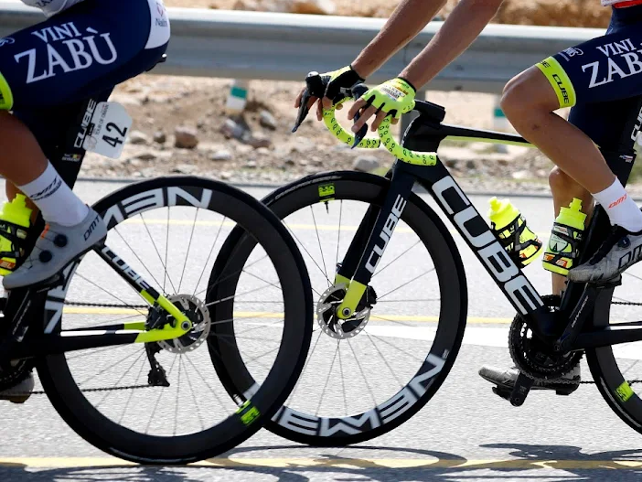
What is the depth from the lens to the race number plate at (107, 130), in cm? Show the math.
Edges: (108, 102), (108, 158)
Actual size across the line of sight ≈ 18.3 cm
Size in the image = 158 - 102 = 56 px
Focal length ≈ 2690 px
Depth = focal length * actual size / size in the image = 2690 * 18.3 / 56 = 879.1 cm
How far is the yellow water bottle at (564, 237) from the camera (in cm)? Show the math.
Edges: (578, 198), (554, 273)
Actual size across the line of sight ≈ 28.5 cm
Size in the image = sqrt((578 - 554)^2 + (273 - 198)^2) = 79 px
Depth = focal length * actual size / size in the image = 2690 * 28.5 / 79 = 970.4 cm
